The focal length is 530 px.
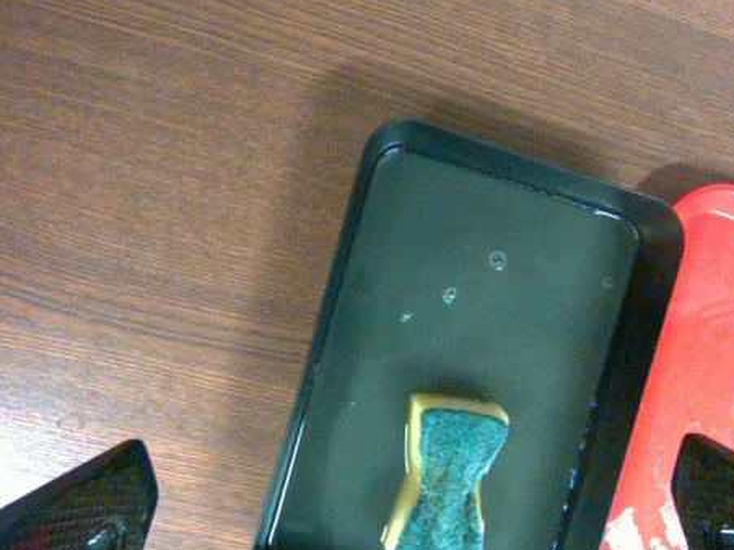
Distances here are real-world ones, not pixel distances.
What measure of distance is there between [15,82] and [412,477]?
312 millimetres

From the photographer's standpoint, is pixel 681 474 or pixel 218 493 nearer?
pixel 681 474

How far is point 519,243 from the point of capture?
0.316 metres

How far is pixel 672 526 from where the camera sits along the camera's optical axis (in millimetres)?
324

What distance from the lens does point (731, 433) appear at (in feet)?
1.066

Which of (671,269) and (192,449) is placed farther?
(192,449)

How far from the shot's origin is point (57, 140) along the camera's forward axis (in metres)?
0.309

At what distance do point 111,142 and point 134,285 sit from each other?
8.1 cm

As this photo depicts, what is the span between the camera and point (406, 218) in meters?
0.313

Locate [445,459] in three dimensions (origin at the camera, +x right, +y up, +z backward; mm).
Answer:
(44, -103, -290)

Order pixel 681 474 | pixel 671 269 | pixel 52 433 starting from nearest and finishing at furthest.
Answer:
pixel 681 474 < pixel 671 269 < pixel 52 433

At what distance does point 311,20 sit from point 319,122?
0.060m

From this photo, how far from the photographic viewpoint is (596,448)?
30.9 centimetres

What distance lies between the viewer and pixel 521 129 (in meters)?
0.320

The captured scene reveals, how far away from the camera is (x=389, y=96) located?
31.6cm

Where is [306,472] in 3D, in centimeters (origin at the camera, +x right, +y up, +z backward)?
(-3.5, -11.6, -31.3)

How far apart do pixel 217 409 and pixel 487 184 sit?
0.678ft

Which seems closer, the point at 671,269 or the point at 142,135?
the point at 671,269

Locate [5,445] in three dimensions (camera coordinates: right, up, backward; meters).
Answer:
(-0.199, -0.094, -0.310)

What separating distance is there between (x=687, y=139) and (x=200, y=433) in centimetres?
35.3

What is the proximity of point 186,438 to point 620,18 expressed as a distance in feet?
1.212

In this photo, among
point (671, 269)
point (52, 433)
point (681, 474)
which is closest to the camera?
point (681, 474)

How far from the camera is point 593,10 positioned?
32.0 centimetres
